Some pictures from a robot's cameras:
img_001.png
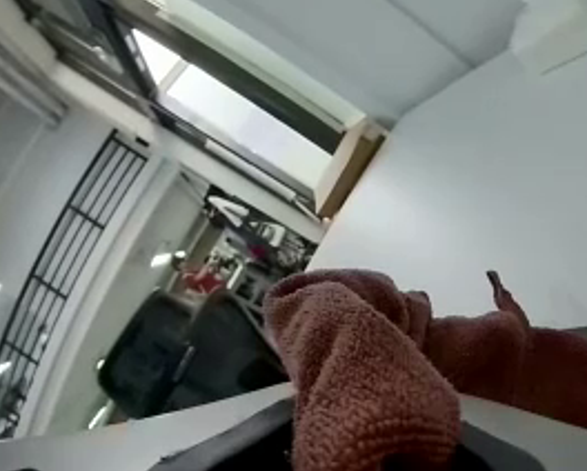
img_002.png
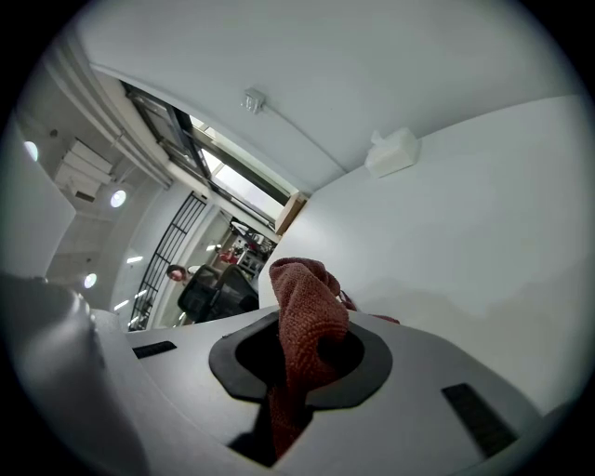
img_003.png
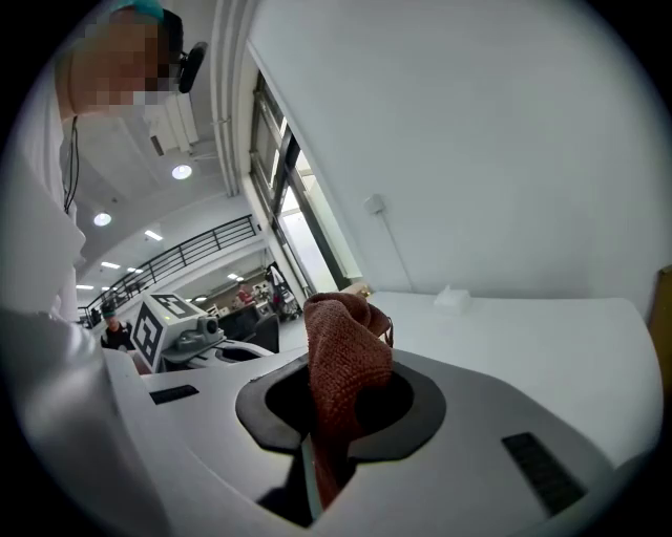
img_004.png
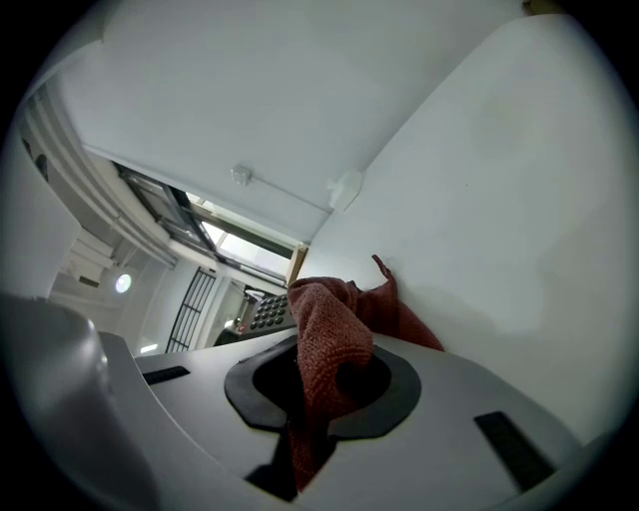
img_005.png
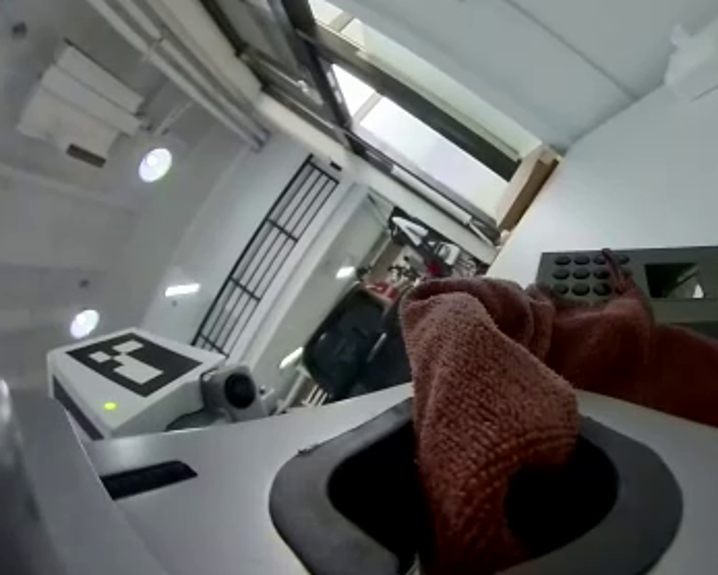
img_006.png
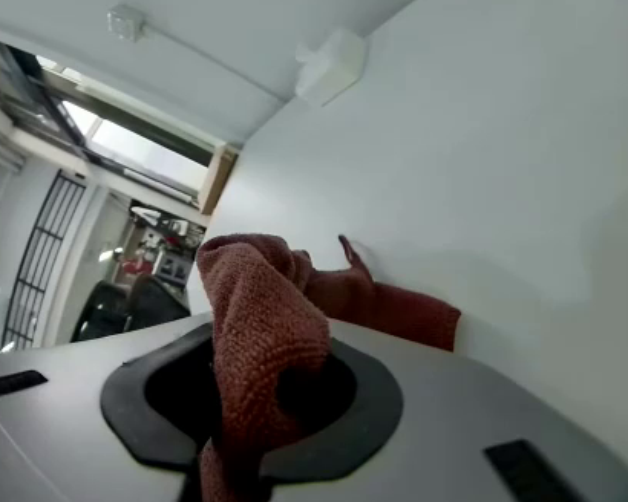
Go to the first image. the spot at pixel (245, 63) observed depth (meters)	1.68
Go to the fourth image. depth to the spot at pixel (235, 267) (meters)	3.48
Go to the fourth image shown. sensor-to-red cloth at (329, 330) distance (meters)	0.07
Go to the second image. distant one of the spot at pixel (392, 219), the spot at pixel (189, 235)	spot at pixel (189, 235)
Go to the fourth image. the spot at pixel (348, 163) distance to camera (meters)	0.46
